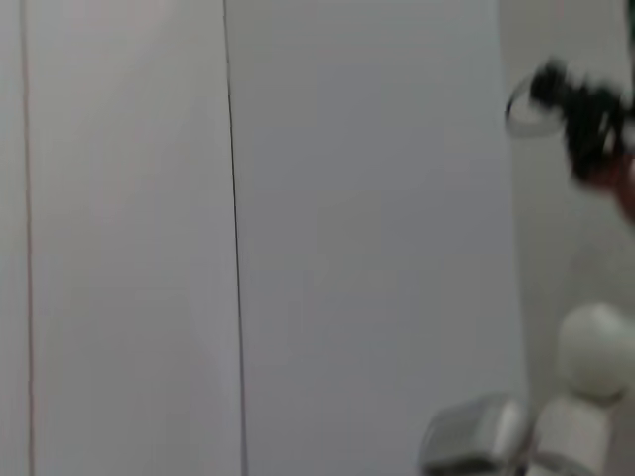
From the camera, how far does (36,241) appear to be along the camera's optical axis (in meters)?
0.52

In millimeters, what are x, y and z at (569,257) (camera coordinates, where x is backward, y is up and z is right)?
(-1810, -47, 766)

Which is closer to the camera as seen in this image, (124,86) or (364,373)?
(124,86)

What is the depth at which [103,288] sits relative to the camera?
0.60 m

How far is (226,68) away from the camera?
3.015 feet

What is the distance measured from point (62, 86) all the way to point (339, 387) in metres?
0.53

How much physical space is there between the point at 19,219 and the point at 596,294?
1672 millimetres

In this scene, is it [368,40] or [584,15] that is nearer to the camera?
[368,40]

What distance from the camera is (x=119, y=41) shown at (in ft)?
2.18

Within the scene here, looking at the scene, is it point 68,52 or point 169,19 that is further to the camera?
point 169,19

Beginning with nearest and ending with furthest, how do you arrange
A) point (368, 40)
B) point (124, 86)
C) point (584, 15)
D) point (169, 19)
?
point (124, 86) < point (169, 19) < point (368, 40) < point (584, 15)

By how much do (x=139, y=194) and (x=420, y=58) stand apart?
0.46 meters

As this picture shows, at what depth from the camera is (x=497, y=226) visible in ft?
2.74

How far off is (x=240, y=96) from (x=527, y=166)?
4.059 ft

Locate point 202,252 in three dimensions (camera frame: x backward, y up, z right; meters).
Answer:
(-0.806, -0.015, -0.144)

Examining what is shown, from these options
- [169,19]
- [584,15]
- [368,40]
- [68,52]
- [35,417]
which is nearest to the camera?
[35,417]

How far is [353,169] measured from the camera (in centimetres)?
87.9

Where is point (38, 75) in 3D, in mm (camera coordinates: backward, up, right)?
(-539, 146, -241)

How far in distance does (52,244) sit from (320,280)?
0.41 meters

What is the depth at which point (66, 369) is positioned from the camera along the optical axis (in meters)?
0.55

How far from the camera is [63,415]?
54.0 centimetres

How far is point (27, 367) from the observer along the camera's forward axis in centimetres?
50.2

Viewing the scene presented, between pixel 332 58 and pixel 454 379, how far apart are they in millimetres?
494
